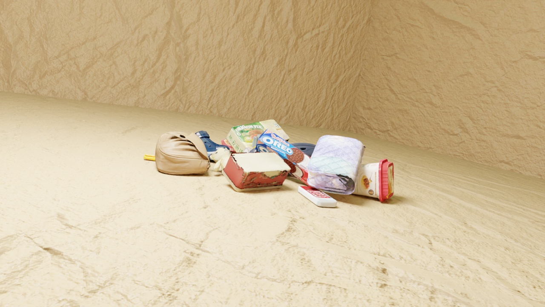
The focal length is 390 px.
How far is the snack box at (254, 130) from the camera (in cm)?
149.6
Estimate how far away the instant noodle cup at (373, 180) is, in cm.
113.6
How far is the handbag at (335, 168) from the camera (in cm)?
107.8
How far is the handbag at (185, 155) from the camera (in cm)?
111.6
